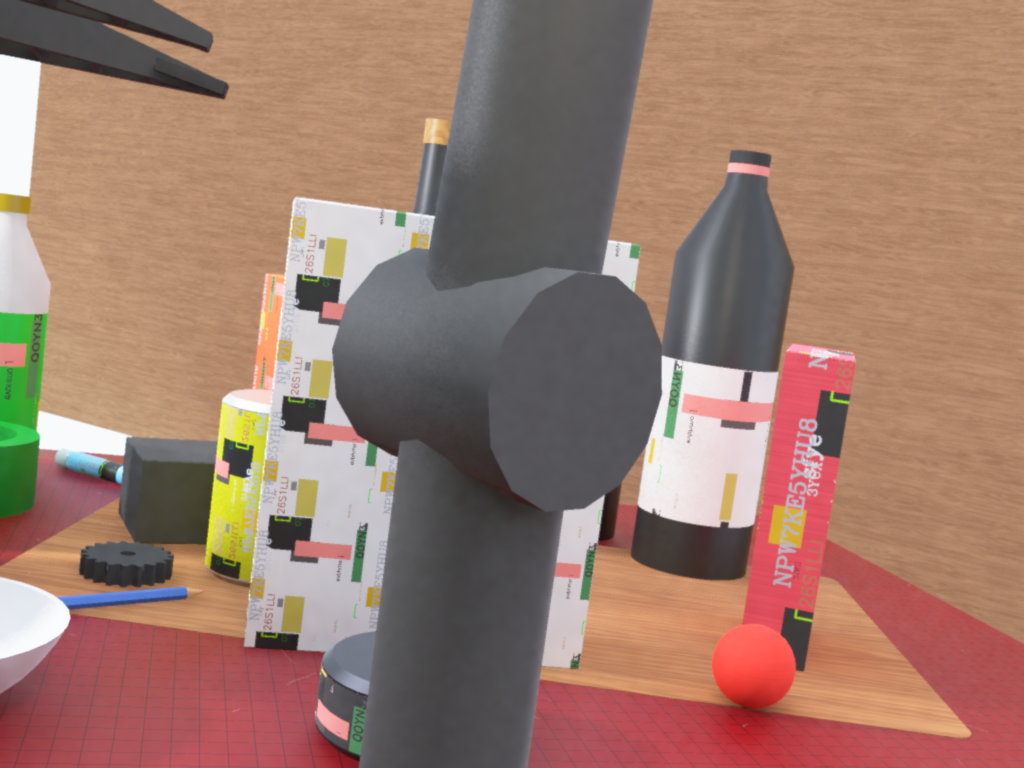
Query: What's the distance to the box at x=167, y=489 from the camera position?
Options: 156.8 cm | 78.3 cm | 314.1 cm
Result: 78.3 cm
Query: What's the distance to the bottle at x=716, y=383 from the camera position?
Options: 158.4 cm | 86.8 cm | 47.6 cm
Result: 86.8 cm
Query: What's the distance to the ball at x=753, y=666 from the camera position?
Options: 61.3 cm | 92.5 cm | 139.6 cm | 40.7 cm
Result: 61.3 cm
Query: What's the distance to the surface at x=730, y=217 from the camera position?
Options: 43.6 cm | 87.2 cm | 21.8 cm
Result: 87.2 cm
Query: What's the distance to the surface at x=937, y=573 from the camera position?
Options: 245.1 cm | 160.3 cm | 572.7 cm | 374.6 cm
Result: 374.6 cm
